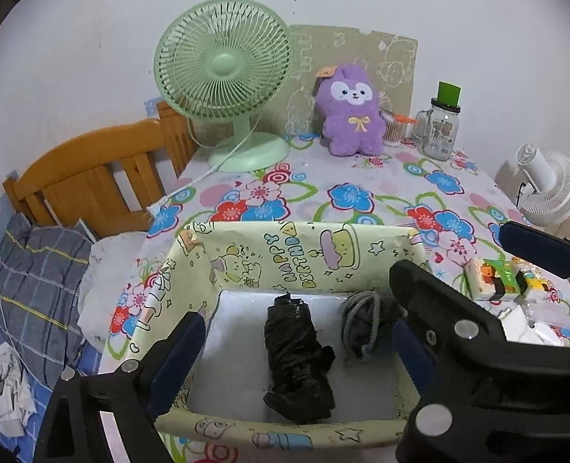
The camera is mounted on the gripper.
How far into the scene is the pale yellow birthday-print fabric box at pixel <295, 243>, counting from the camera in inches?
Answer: About 7.9 in.
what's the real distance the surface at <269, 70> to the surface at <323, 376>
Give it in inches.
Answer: About 15.5 in.
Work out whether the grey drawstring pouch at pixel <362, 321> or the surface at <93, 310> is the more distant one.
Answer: The surface at <93, 310>.
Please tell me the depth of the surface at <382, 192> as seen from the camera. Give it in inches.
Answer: About 15.5 in.
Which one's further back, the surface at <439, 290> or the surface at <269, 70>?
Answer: The surface at <269, 70>.
